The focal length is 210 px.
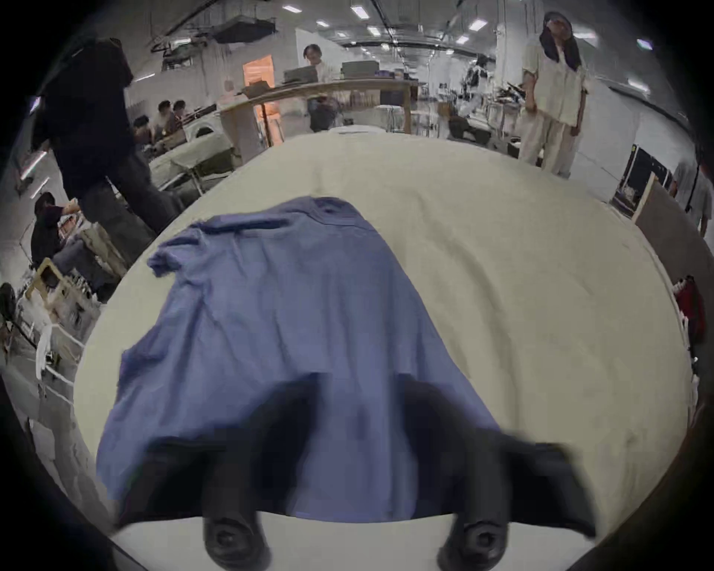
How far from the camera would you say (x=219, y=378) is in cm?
15.2

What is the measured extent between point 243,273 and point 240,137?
7.187ft

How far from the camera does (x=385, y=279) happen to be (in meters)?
0.21

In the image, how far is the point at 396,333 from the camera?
0.17 metres

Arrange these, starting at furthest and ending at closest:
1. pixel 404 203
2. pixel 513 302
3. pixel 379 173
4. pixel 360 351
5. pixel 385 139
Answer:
pixel 385 139 > pixel 379 173 > pixel 404 203 > pixel 513 302 > pixel 360 351

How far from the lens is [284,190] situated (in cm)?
38.0

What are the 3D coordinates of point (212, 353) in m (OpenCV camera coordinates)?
(-0.140, 0.065, 0.166)

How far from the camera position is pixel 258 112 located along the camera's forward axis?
1.70m

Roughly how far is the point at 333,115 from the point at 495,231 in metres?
2.32

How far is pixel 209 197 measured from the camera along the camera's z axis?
1.391ft

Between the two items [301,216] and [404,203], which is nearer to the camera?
[301,216]

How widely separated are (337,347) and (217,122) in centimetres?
230.8

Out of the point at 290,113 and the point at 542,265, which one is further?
the point at 290,113

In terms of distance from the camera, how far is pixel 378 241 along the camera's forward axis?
0.24 m

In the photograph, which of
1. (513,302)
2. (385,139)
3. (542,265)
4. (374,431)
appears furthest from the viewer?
(385,139)

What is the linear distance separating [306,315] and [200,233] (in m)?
0.25

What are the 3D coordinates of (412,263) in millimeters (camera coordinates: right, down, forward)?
(63, -26, 236)

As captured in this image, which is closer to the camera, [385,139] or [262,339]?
[262,339]

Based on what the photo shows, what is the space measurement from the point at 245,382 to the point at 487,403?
204mm

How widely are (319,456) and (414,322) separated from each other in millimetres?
128

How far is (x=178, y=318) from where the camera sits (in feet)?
0.60

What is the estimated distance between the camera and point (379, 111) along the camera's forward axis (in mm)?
2034

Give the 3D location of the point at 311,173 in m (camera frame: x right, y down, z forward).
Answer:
(-0.105, -0.254, 0.426)
